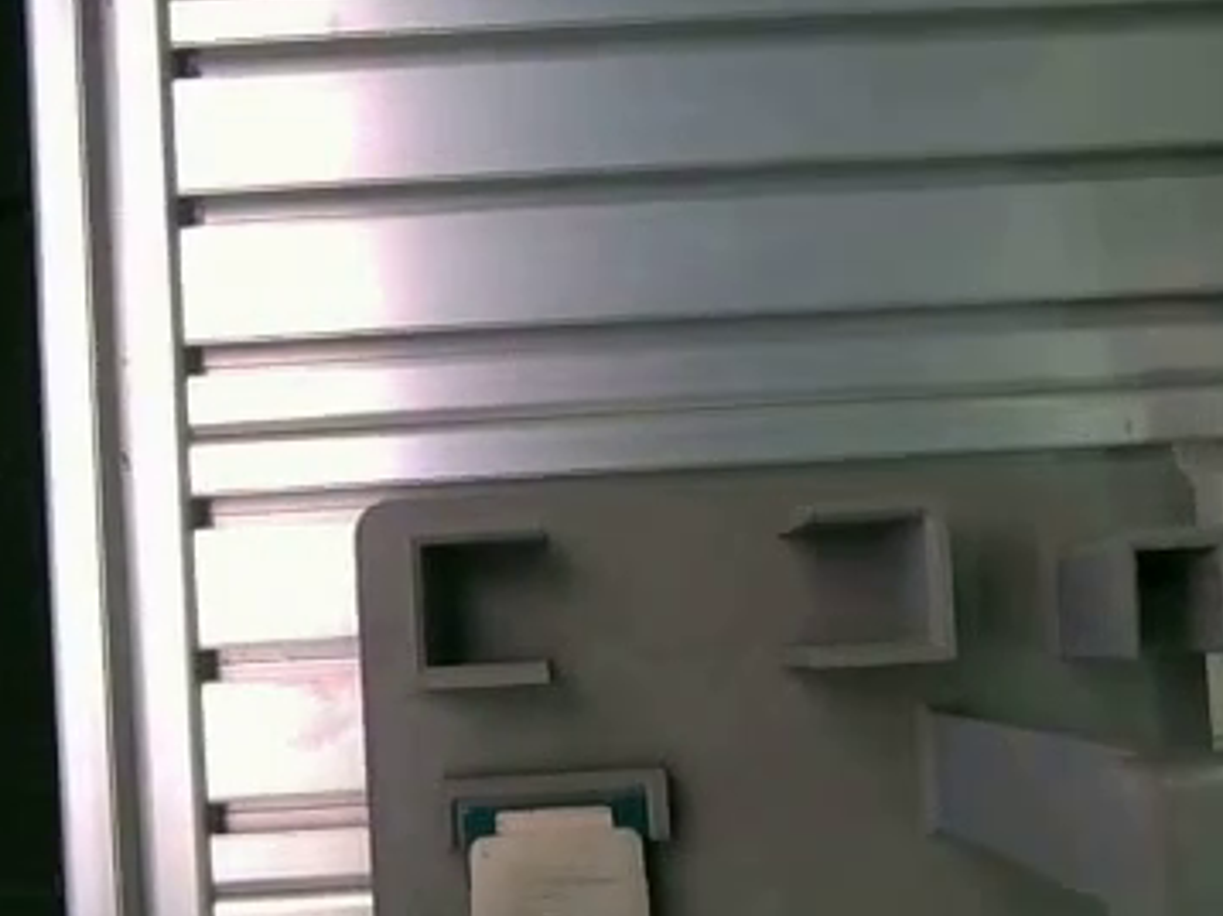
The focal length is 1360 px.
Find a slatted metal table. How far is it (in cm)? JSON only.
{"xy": [821, 182], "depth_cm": 35.8}
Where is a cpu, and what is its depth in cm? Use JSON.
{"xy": [565, 900], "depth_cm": 32.9}
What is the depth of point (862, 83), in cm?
35.8
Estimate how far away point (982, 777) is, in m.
0.308
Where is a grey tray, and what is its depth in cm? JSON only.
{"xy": [821, 900], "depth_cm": 34.5}
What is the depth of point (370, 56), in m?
0.360
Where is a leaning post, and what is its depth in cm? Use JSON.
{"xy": [1129, 828], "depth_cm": 21.3}
